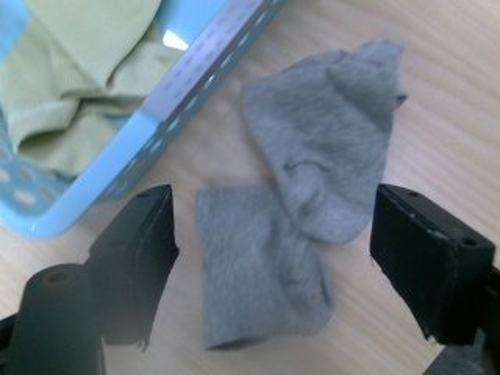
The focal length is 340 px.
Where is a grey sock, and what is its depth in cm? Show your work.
Pixel: (267, 297)
Edges: (259, 189), (270, 337)
Size in the image = sqrt((270 - 259)^2 + (337 - 189)^2) = 148 px
Real size ≈ 8.1 cm
Depth = focal length * real size / size in the image = 340 * 8.1 / 148 = 18.6 cm
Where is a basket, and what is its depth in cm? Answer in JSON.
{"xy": [35, 200], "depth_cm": 14.3}
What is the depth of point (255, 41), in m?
0.206
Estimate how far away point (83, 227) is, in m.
0.212
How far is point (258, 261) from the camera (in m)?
0.184
